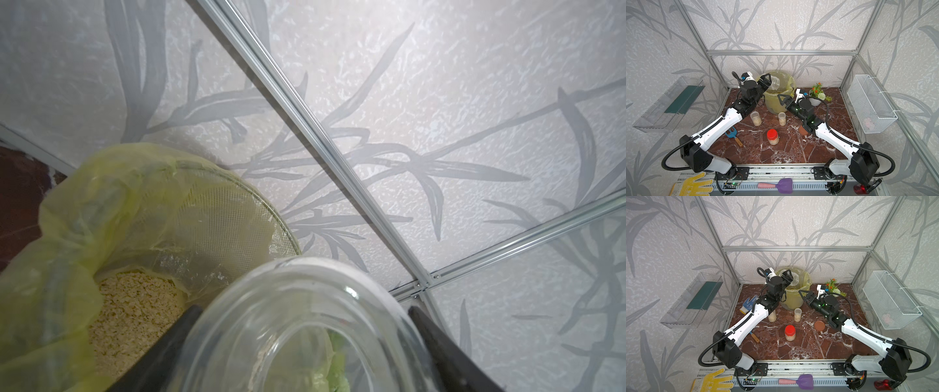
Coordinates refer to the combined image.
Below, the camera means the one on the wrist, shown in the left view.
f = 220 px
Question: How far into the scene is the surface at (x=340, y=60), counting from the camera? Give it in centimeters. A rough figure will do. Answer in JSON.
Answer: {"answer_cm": 35}

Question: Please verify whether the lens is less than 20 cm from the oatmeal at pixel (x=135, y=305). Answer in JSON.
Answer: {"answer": false}

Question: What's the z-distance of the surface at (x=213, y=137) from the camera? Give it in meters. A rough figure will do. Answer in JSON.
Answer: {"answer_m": 0.41}

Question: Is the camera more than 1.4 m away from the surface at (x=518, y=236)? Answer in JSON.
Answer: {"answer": false}

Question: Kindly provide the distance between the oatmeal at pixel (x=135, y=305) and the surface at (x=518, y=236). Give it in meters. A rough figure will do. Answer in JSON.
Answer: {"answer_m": 0.92}

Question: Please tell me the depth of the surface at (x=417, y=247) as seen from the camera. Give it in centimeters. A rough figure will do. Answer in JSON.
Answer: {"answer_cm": 64}

